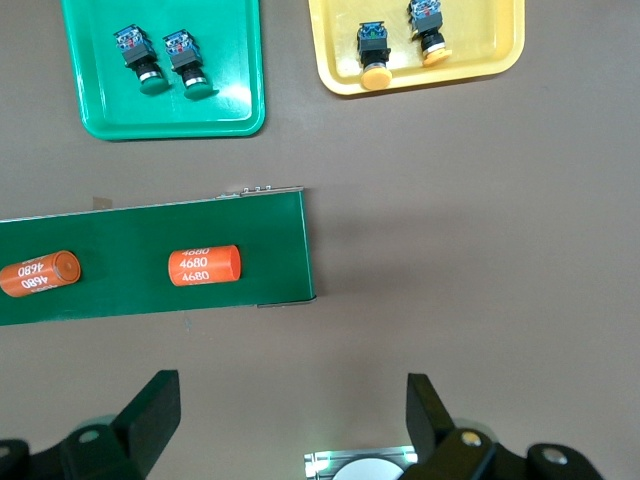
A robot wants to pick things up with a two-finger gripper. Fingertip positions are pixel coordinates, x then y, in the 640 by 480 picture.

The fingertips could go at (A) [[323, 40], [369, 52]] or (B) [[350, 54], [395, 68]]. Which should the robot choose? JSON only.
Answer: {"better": "B", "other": "finger_hits_object"}

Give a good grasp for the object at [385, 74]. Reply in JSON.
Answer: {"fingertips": [[350, 58], [396, 55]]}

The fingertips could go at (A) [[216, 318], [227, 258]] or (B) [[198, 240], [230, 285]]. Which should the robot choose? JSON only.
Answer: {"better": "B", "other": "finger_hits_object"}

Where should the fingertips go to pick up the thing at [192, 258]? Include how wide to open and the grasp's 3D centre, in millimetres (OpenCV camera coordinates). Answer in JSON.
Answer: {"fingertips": [[202, 240], [210, 287]], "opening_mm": 66, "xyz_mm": [-155, 30, 517]}

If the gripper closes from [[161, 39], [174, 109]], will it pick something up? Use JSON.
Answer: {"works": false, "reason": "slips"}

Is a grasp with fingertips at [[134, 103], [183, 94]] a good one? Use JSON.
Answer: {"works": false, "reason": "misses"}

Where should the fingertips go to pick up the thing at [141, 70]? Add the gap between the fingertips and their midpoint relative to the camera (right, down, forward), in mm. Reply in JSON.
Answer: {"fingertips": [[120, 75], [170, 45]], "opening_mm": 81, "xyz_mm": [-240, -245, 520]}

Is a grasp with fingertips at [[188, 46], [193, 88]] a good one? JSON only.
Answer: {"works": false, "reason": "too_narrow"}

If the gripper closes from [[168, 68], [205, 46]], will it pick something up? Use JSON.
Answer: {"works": true}

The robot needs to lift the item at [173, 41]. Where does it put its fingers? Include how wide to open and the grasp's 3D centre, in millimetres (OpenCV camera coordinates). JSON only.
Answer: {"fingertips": [[182, 99], [196, 31]], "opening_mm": 90, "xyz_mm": [-181, -238, 521]}

